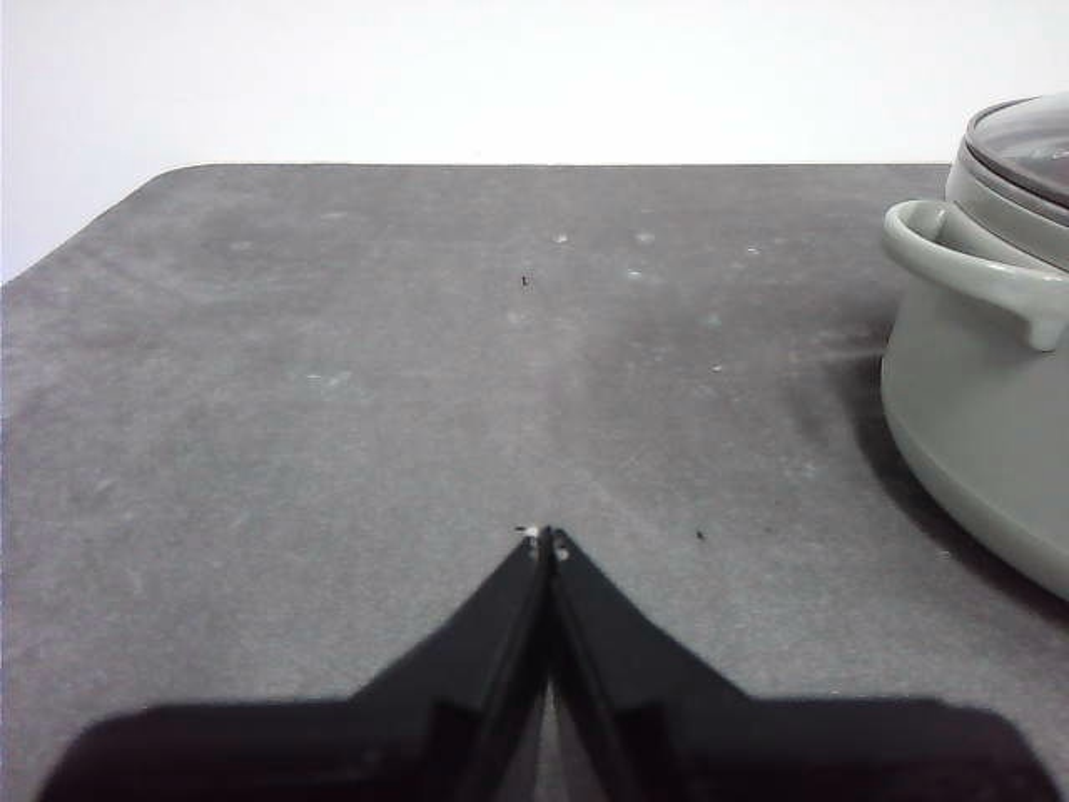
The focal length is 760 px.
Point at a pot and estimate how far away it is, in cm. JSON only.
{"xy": [986, 401], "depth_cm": 26.0}
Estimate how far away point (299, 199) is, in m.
0.65
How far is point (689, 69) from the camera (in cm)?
70.3
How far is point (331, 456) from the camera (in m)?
0.35
